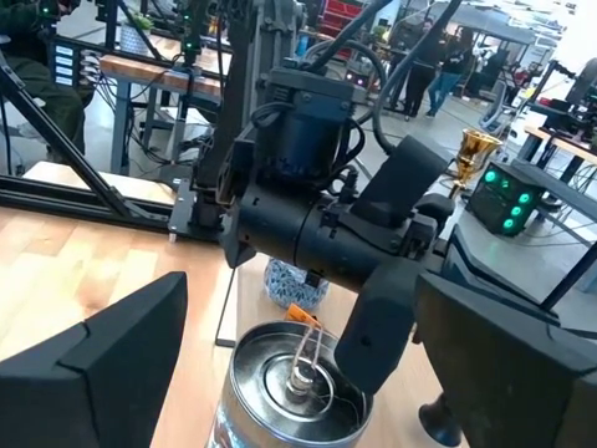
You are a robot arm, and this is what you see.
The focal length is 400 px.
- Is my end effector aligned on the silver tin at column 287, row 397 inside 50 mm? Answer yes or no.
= no
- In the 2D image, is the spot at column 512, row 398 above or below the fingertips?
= below
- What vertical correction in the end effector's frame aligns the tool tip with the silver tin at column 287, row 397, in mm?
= 87 down
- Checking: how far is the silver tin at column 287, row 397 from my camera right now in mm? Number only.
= 188
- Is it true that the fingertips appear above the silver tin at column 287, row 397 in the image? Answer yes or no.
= yes
